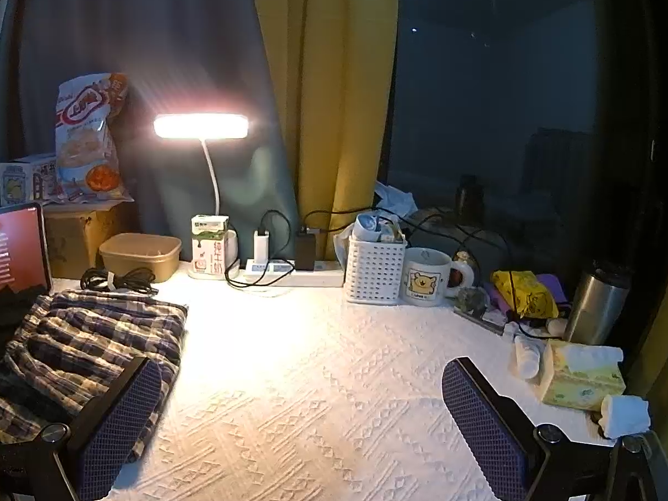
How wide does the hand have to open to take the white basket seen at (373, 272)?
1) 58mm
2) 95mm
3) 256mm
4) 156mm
2
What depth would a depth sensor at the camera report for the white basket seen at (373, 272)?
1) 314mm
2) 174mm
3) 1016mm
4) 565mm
4
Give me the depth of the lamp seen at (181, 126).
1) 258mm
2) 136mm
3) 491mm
3
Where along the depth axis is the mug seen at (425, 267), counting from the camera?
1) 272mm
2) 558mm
2
